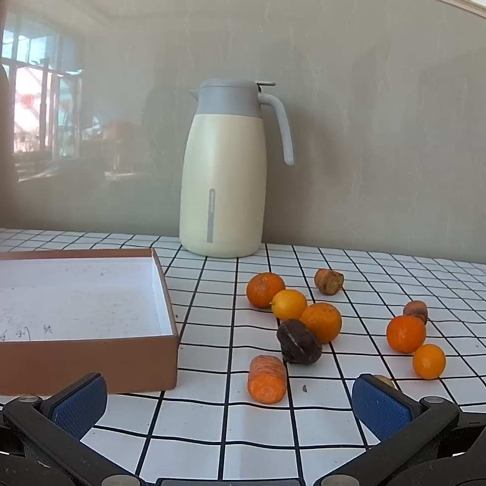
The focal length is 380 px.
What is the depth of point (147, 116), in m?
0.623
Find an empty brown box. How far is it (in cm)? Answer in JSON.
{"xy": [6, 359], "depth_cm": 22.2}
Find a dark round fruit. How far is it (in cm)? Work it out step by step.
Location: (299, 335)
Edges: (293, 319), (305, 365)
Apparent size = sqrt((305 - 293)^2 + (365 - 319)^2) = 48 px
Physical size: about 3.9 cm
Depth = focal length * physical size / apparent size = 380 * 3.9 / 48 = 30.9 cm
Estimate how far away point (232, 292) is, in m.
0.449
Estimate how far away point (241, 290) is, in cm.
46.0
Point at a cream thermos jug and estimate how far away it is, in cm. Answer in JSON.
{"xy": [224, 169], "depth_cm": 51.8}
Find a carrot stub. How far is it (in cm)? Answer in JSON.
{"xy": [267, 379], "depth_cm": 25.5}
